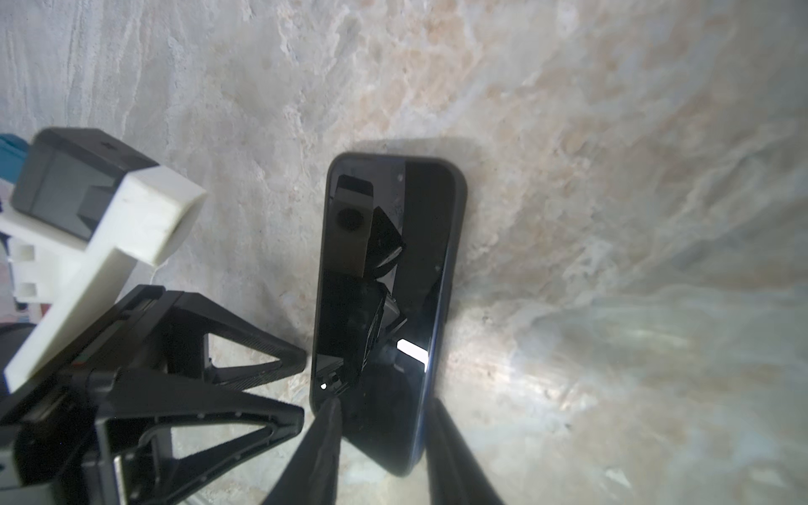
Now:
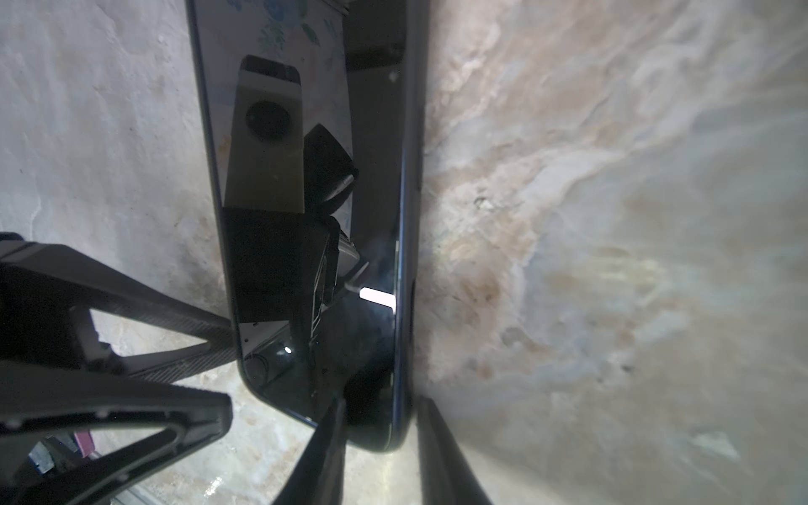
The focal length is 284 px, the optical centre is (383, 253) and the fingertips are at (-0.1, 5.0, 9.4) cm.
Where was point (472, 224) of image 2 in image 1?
[481, 330]
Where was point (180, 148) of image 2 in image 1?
[295, 250]
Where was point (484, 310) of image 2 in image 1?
[486, 381]
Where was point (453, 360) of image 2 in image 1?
[466, 410]
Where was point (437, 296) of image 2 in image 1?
[458, 368]
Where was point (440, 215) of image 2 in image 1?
[462, 322]
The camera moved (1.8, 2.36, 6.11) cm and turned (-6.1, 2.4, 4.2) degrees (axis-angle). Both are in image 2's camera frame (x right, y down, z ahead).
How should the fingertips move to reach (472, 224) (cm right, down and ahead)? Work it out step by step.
In image 1: (481, 330)
Lens distortion: small, but non-square pixels can throw off triangulation
Depth ≈ 7.6 cm
Right of the camera = (x − centre x) × depth / focal length = (472 − 383) × 7.6 / 284 = 2.4 cm
Down from the camera = (y − centre y) × depth / focal length = (224 − 253) × 7.6 / 284 = -0.8 cm
From the fingertips = (right, down, depth) − fingertips = (2.4, -0.8, 7.6) − (-0.1, 5.0, 9.4) = (2.5, -5.8, -1.8) cm
Between the fingers? no
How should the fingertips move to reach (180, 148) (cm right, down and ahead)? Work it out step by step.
In image 1: (295, 250)
Lens distortion: small
With the camera's turn undone = (295, 250) rotated by (6.1, -2.4, -4.2) degrees = (280, 226)
Parallax in x = 280 − 180 = 100 px
Pixels from centre = 280 − 383 = -103 px
Depth = (focal length × move right − pixels from centre × move ahead) / parallax = (284 × 1.8 − (-103) × 6.11) / 100 = (511.2 − (-629.33)) / 100 = 1140.53 / 100 = 11.4 cm
Right of the camera ≈ -8.1 cm
Down from the camera ≈ -3.9 cm
From the fingertips = (right, down, depth) − fingertips = (-8.1, -3.9, 11.4) − (-0.1, 5.0, 9.4) = (-8.0, -8.9, 2.0) cm
Between the fingers? no
